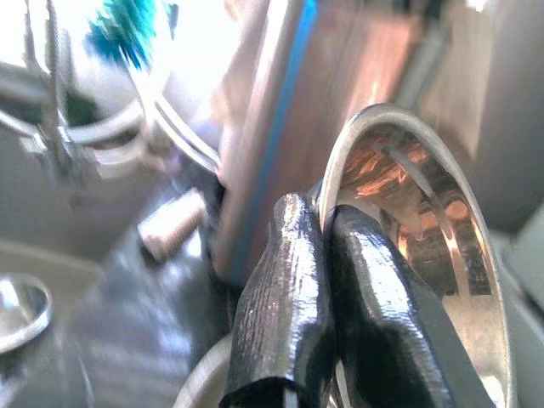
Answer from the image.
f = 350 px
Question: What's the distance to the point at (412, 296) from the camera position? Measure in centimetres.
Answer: 5.9

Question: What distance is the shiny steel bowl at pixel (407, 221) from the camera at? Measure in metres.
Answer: 0.167

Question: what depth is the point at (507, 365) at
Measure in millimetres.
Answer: 155

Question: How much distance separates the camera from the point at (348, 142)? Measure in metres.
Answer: 0.103

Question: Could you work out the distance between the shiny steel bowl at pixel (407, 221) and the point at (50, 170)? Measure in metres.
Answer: 0.338

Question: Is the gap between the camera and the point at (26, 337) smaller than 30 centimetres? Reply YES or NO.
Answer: NO.

